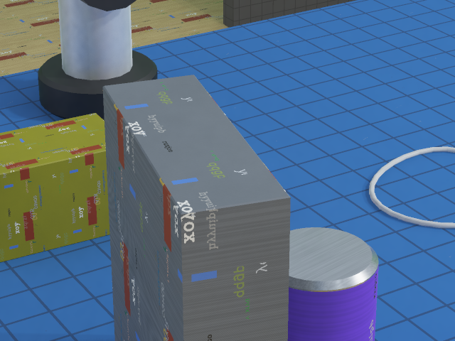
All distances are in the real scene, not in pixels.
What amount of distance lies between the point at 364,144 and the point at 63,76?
293 mm

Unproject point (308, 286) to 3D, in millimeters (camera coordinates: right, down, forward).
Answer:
(48, 69, 792)

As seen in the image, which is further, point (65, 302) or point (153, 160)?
point (65, 302)

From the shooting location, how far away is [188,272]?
0.70 meters

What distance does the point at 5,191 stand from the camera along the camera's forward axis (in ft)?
3.30

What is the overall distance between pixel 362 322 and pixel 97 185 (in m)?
0.30

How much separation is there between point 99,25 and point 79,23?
19 millimetres

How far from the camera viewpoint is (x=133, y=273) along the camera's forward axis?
0.82 meters

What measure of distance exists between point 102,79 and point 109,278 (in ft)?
1.01

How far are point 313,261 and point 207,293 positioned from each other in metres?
0.12

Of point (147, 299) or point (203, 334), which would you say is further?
point (147, 299)

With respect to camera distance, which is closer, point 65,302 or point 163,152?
point 163,152

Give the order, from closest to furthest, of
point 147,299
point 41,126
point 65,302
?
point 147,299
point 65,302
point 41,126

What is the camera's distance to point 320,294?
0.79 metres

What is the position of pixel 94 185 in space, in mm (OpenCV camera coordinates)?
(-104, 12, 1043)

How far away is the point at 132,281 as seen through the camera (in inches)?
32.67

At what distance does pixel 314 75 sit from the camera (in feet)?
4.48

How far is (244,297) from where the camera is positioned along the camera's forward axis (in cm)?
71.8

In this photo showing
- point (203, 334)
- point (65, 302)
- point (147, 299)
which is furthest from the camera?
point (65, 302)

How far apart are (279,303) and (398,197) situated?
0.42 m

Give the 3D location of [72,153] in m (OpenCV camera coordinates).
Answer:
(-0.119, -0.013, 1.029)

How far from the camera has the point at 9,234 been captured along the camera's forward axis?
1023mm

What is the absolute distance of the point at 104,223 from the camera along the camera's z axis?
1.06 metres
